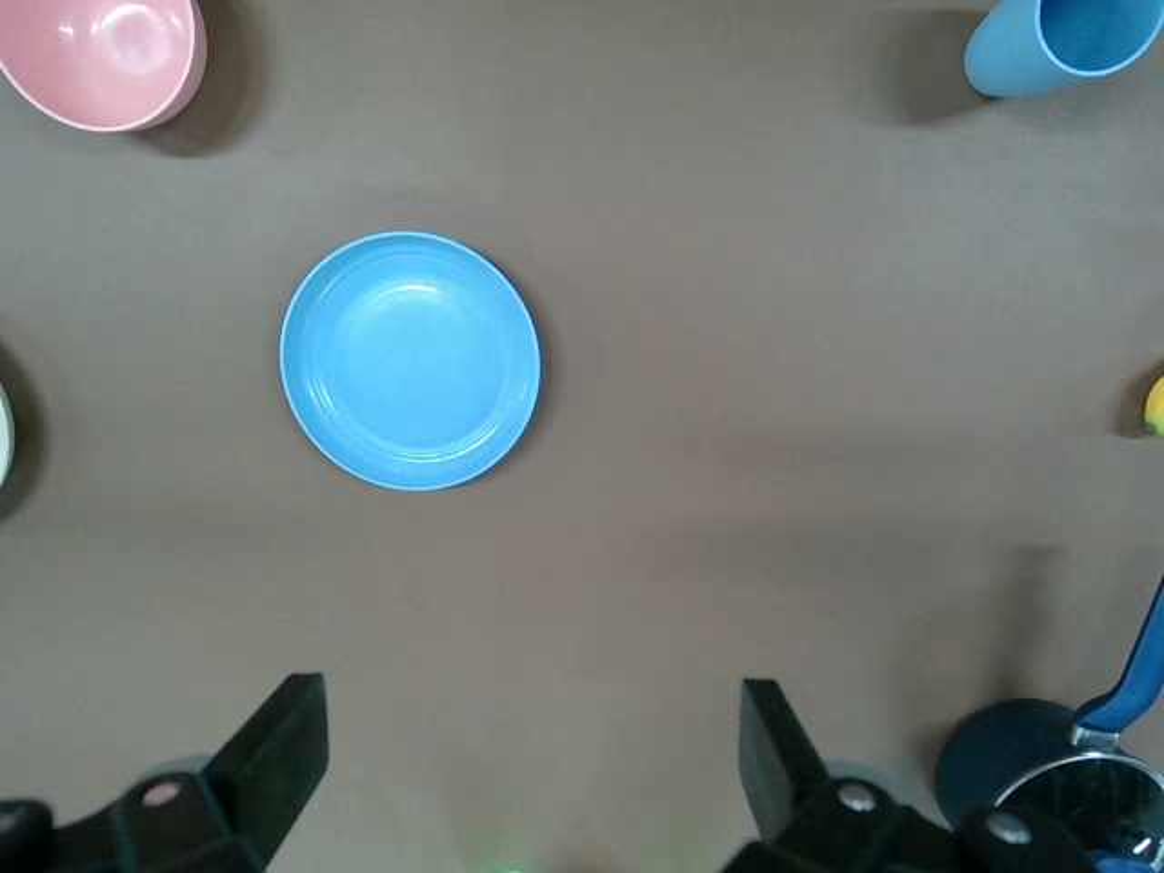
The estimated width of the blue plate is 19.8 cm.
From where the picture was taken, the blue plate is about 55.0 cm away.
